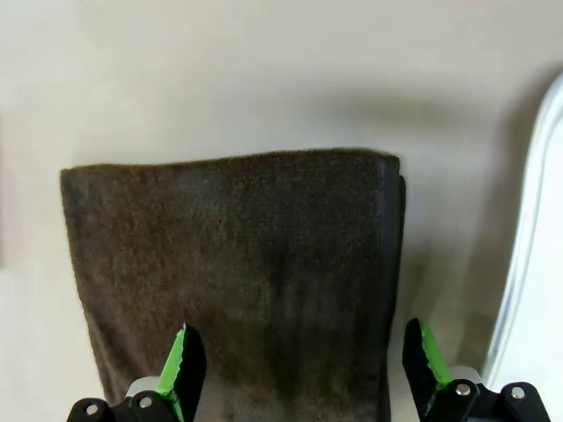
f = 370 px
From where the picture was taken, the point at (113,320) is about 181 millimeters away.
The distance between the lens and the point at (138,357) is 179 millimeters.
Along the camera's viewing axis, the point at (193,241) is 162 millimeters out.
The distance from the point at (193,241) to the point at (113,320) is 71 millimeters.
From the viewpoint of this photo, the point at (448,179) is 140 millimeters away.
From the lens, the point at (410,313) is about 151 millimeters away.
